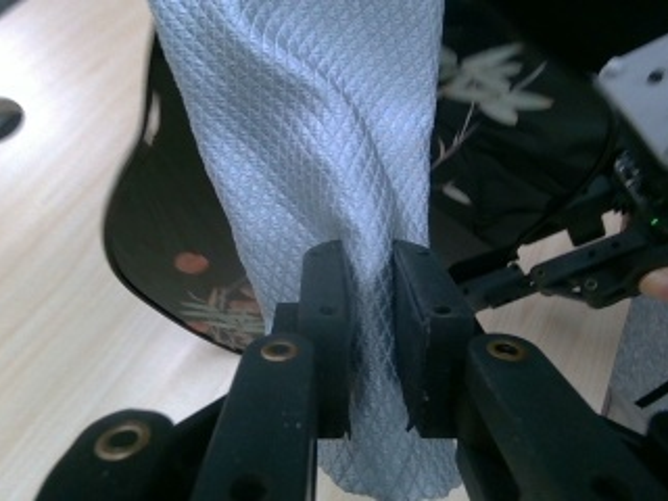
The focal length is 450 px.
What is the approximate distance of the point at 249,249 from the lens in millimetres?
107

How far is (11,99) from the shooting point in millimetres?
375

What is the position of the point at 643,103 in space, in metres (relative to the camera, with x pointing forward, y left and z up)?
(0.164, -0.111, 0.053)

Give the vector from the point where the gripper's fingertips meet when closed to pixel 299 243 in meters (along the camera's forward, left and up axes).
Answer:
(-0.009, 0.015, 0.009)

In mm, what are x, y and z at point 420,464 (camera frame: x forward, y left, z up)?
(93, -18, -44)

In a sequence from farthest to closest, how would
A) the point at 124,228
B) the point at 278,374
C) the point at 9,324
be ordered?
the point at 9,324
the point at 124,228
the point at 278,374

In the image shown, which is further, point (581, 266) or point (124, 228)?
point (581, 266)

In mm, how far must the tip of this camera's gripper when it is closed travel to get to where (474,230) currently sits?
105

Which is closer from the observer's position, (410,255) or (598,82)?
(410,255)

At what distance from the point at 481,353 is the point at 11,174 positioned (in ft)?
1.298

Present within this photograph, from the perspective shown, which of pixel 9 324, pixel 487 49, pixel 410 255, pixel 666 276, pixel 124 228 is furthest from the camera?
pixel 9 324

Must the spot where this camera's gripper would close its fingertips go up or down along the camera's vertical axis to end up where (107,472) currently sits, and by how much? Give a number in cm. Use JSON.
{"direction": "down", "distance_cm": 1.8}

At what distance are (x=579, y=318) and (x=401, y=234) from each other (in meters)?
0.293

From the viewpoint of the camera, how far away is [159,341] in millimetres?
305

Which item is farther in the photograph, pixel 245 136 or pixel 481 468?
pixel 245 136

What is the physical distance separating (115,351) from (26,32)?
0.321 metres

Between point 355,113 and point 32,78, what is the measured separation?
16.26 inches

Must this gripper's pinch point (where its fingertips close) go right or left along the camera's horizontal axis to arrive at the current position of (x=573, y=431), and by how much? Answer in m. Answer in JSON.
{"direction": "right", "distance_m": 0.021}

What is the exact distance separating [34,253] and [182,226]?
0.215 meters

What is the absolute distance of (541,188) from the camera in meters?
0.173

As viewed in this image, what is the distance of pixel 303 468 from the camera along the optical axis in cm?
5.0

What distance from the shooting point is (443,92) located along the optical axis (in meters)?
0.135

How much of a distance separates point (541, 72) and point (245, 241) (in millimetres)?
97

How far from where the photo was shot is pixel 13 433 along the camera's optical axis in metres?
0.275

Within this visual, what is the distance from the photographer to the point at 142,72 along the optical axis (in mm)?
401

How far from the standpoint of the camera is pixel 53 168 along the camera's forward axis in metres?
0.351

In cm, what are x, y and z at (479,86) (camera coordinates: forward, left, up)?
(13.4, -4.3, 4.8)
